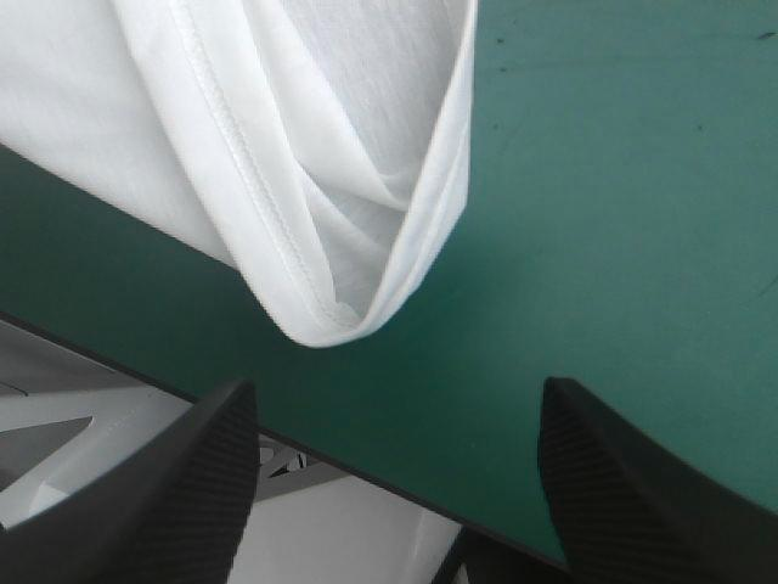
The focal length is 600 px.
[request] Say whether I should move up or down, in my camera's view, to point at the T-shirt at (354, 232).
[reply] up
[request] Where's the T-shirt at (354, 232) relative to the claw, left or right?
[reply] left
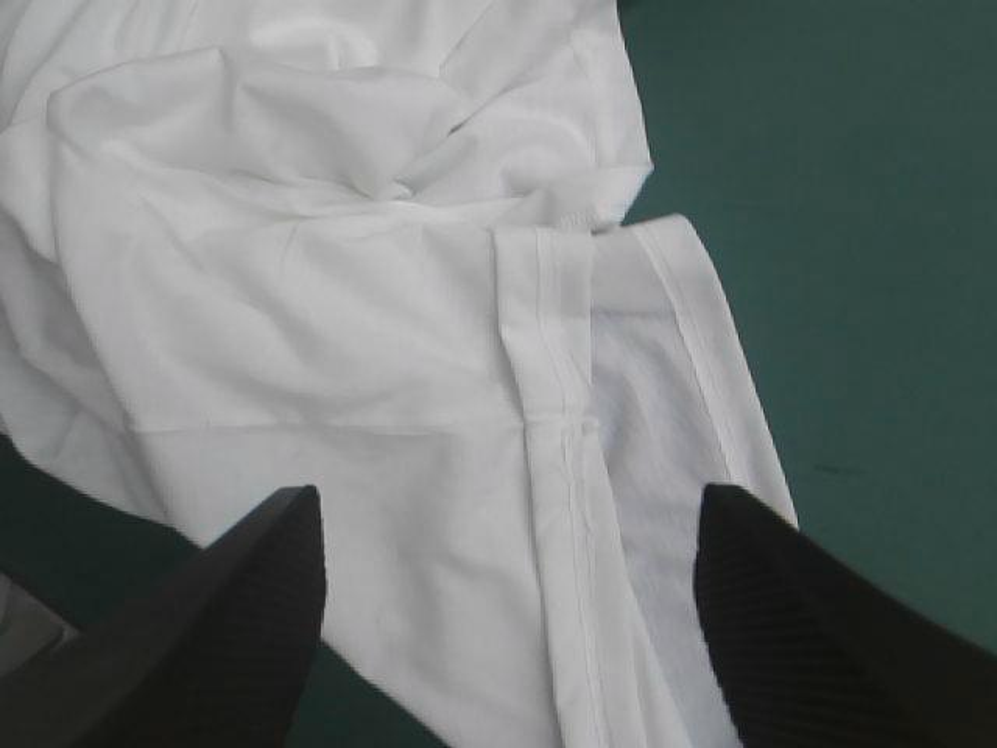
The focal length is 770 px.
[request] Where's the T-shirt at (312, 312) relative to the claw, left or right?
[reply] left
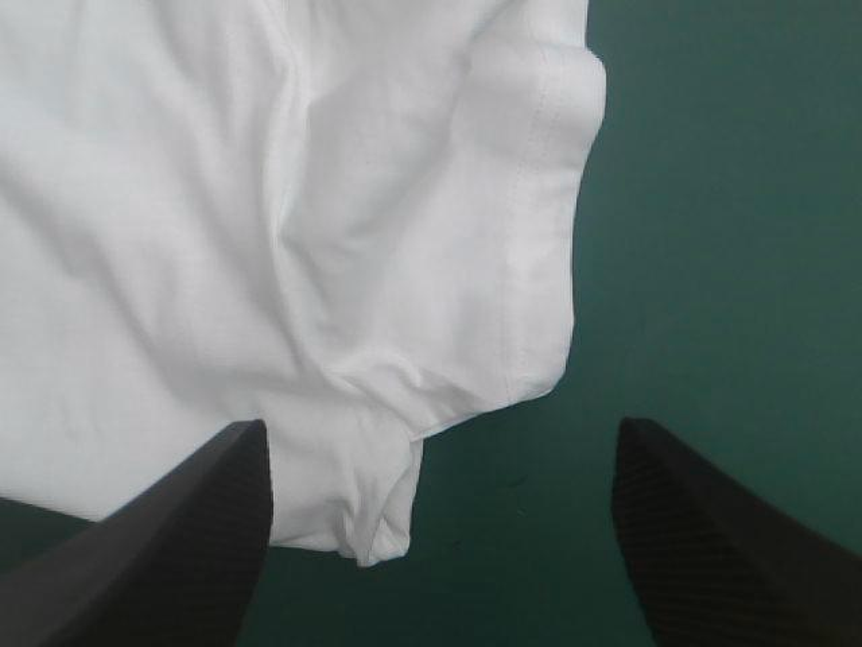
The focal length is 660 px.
[request] Where's the tucked sleeve at (527, 229) relative to the claw, left or right?
[reply] right
